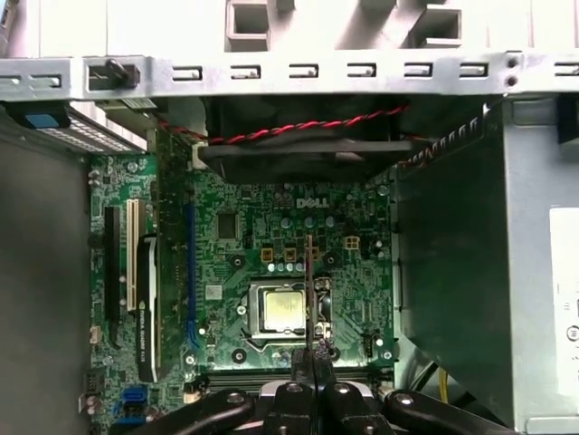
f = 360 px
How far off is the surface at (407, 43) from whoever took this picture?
about 30.6 centimetres
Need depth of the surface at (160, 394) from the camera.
about 28.5 centimetres
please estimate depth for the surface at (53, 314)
about 24.8 centimetres
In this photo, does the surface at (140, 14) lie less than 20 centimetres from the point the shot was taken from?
no
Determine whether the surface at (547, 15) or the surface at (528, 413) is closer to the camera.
the surface at (528, 413)
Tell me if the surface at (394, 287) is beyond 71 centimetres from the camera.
no
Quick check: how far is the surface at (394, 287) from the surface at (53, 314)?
about 25.7 centimetres
